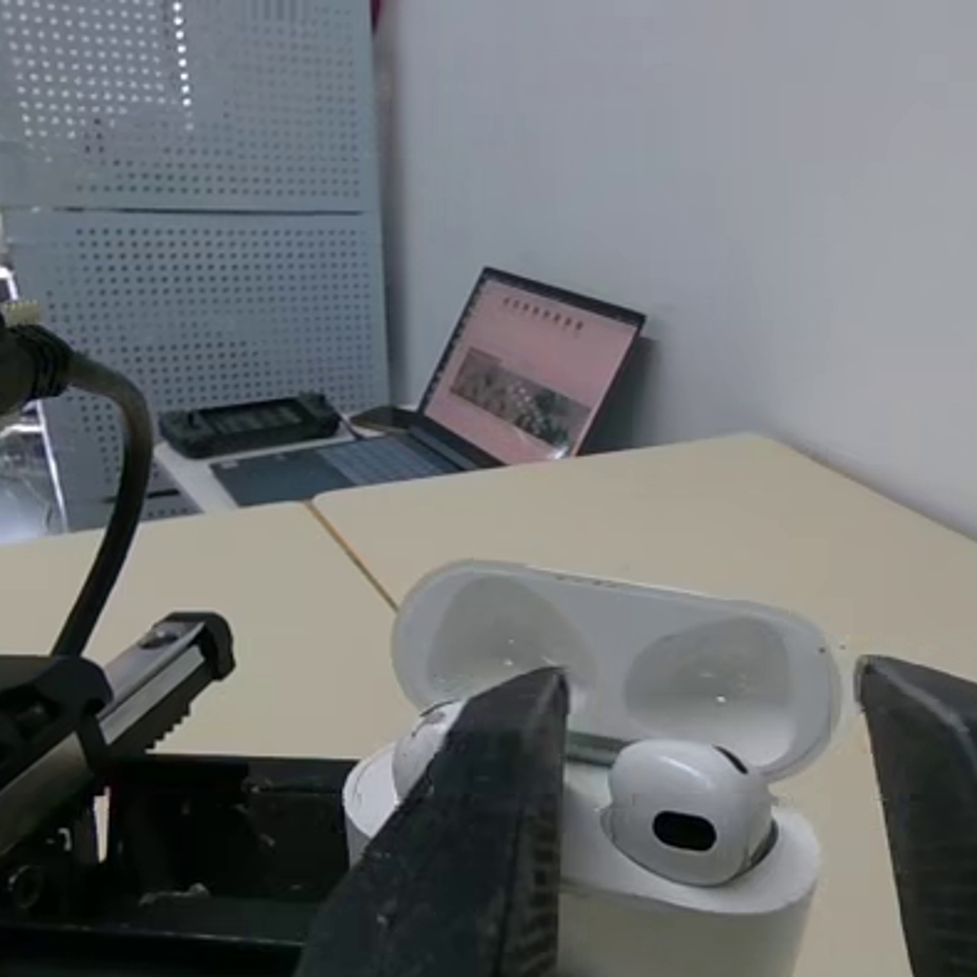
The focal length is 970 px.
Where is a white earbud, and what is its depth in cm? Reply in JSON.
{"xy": [690, 817], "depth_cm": 10.0}
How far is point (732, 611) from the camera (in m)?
0.106
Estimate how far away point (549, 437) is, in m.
1.050
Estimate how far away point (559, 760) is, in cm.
9.4
